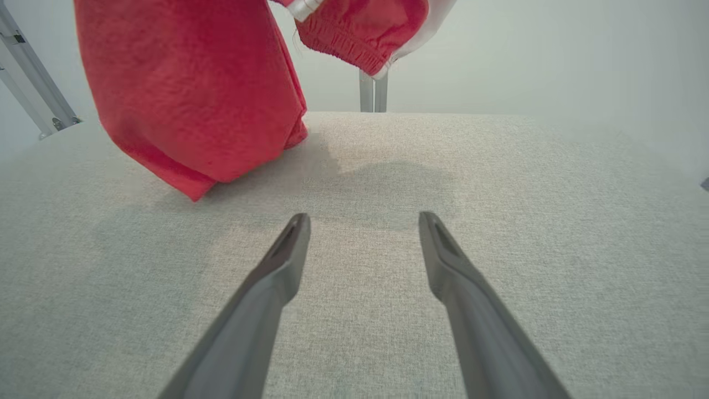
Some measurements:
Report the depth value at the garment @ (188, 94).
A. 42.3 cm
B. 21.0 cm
B
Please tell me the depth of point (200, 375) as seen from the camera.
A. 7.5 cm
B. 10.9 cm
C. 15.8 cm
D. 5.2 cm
D
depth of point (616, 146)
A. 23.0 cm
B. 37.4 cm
B
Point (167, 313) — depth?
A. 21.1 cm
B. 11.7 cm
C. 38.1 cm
A
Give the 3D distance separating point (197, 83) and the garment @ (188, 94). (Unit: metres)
0.011 m
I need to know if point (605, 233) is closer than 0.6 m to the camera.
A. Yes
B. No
A
